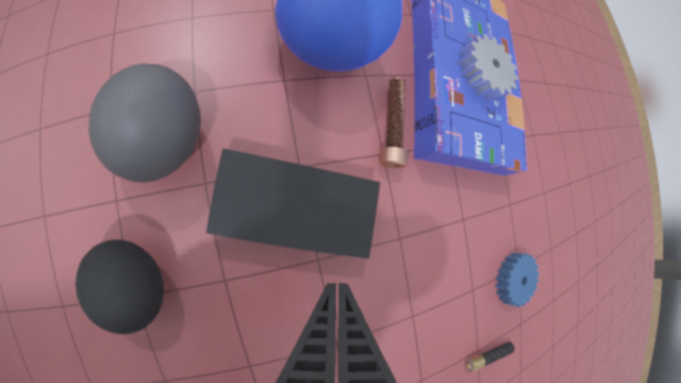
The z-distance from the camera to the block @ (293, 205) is 138 mm.
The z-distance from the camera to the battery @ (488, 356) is 183 mm.
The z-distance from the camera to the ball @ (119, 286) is 94 mm.
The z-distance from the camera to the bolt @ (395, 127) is 170 mm.
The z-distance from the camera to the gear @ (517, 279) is 191 mm.
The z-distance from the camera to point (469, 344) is 189 mm.
